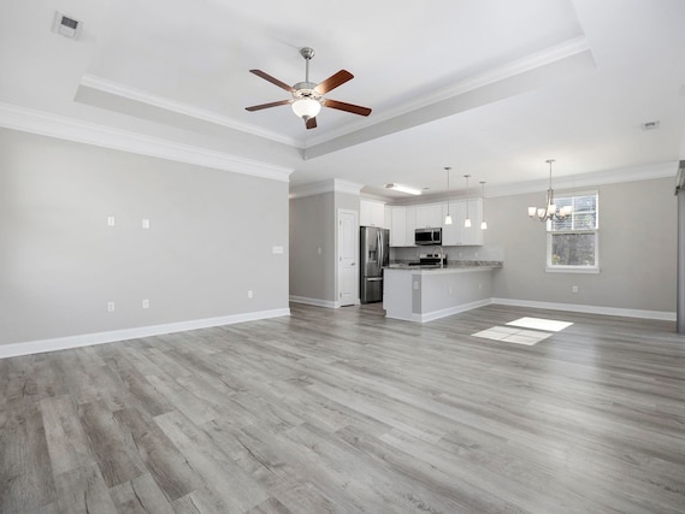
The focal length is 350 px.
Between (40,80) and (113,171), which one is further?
(113,171)

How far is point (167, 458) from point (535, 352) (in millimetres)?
3914

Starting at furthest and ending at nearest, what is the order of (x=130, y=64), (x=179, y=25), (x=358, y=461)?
(x=130, y=64) → (x=179, y=25) → (x=358, y=461)

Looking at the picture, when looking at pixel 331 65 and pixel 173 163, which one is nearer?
pixel 331 65

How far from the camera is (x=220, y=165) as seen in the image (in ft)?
18.5

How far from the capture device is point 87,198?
4315mm

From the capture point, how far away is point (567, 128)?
4.42 metres

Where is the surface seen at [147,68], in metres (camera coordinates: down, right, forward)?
(-1.91, -1.98, 3.51)

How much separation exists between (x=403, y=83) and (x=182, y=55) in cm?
225

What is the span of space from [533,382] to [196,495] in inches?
111

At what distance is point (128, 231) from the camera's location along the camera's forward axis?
4643mm

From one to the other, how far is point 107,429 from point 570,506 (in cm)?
262

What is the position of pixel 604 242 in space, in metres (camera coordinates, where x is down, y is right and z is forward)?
(-0.28, 5.05, 6.88)

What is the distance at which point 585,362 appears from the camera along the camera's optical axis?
3.76 m

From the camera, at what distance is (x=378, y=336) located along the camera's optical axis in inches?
193

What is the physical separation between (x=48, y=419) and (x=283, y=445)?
1.70 meters

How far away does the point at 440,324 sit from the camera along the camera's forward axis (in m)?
5.79

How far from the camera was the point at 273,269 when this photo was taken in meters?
6.45

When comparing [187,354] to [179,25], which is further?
[187,354]

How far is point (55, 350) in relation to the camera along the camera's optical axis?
4.03 metres

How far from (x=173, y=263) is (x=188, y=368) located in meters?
2.17

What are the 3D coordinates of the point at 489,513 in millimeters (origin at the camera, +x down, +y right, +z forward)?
(1107, 632, 1531)

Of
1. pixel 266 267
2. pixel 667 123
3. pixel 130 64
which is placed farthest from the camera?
pixel 266 267
